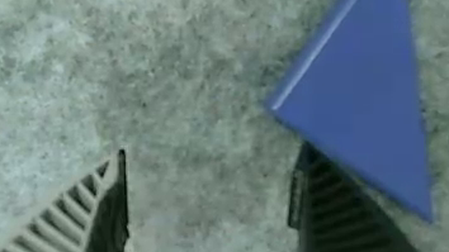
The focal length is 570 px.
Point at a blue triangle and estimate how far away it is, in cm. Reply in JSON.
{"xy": [346, 94], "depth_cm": 13.0}
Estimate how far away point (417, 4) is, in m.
0.138
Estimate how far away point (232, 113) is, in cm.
13.7
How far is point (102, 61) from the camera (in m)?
0.133
